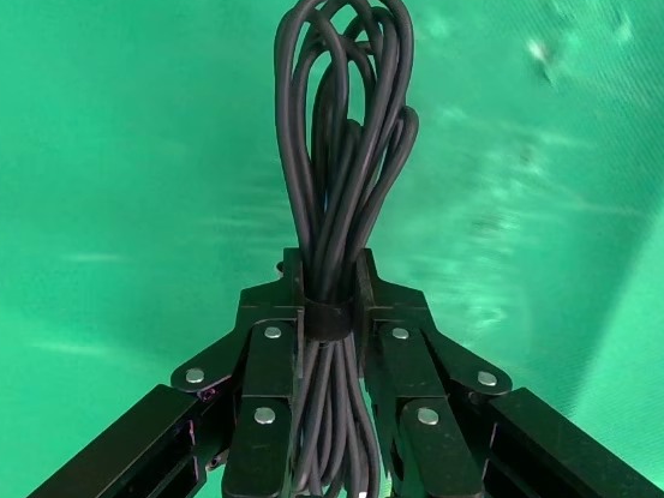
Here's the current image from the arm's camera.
(1) Between pixel 295,307 and pixel 85,163, how much farther out is the latter in inches?
Solution: 2.6 in
(2) which of pixel 319,305 and pixel 132,241 does the camera see from farther away
Solution: pixel 132,241
(3) Which is nearer to the camera, would you say: pixel 256,468 or pixel 526,198?
Solution: pixel 256,468
(4) Looking at this photo, what's the depth of pixel 168,77 in inches?
Solution: 7.5 in
(5) How far does pixel 85,163 sit from pixel 132,241 in inches?
Solution: 1.4 in
(6) how far between pixel 295,307 and pixel 168,77
(Unit: inches)
Solution: 4.3 in
